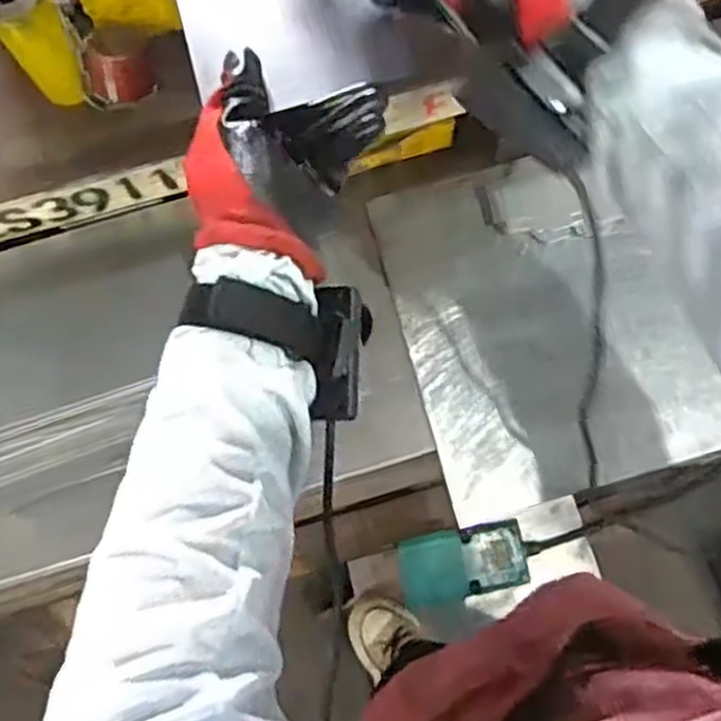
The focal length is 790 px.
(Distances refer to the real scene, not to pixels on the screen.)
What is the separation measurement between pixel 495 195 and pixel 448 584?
802mm

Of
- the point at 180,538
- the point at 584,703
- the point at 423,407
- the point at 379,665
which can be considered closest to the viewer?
the point at 180,538

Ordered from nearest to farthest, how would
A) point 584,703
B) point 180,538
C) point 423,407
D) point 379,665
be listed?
point 180,538 → point 584,703 → point 423,407 → point 379,665

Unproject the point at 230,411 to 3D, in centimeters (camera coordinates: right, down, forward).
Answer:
(-5.6, 2.0, 35.7)

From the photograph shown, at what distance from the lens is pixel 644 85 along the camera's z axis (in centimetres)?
32.3

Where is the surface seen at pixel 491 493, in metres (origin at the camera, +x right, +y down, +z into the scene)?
(0.092, 0.089, 0.580)

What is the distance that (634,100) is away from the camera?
0.328 metres

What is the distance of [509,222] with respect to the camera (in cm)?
62.3

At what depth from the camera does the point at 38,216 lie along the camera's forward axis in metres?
0.538

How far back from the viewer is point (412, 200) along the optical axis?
0.634 meters

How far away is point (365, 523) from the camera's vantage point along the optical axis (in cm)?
134.5

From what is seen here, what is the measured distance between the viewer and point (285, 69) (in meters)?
0.453

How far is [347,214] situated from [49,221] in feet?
0.712

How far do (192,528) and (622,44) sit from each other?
27.2cm

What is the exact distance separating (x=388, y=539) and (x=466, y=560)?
13.0 cm

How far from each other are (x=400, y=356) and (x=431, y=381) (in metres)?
0.030

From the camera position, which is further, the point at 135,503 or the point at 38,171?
the point at 38,171

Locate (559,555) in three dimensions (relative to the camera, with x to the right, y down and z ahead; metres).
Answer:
(0.323, 0.303, 1.345)

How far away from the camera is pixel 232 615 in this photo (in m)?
0.334

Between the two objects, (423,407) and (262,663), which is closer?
(262,663)

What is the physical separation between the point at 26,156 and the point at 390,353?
0.954 ft

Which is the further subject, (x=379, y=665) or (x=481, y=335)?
(x=379, y=665)

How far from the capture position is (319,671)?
1.318m
